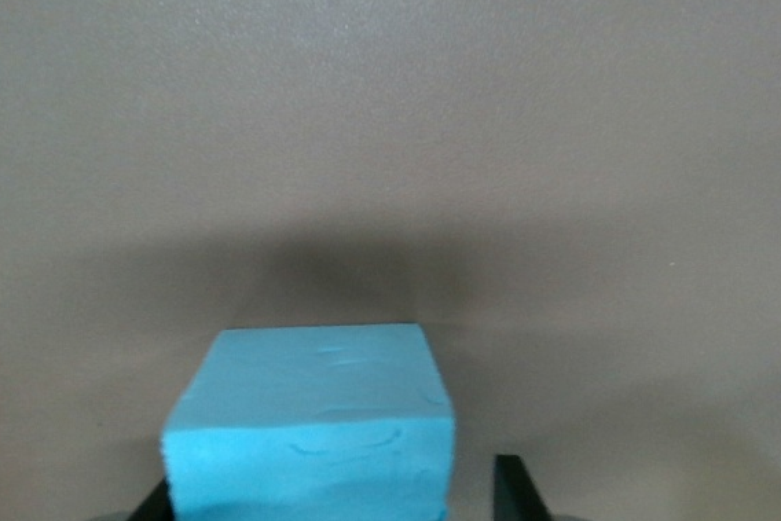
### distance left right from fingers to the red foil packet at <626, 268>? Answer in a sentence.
I can't find the red foil packet in this picture.

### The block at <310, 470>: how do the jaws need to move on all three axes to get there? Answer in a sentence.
The gripper-frame move from the fingertips to the block at <310, 470> is 5 mm left, 27 mm up and 55 mm back.

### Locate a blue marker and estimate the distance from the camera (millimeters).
I'd need a view that shows the blue marker, and this one doesn't.

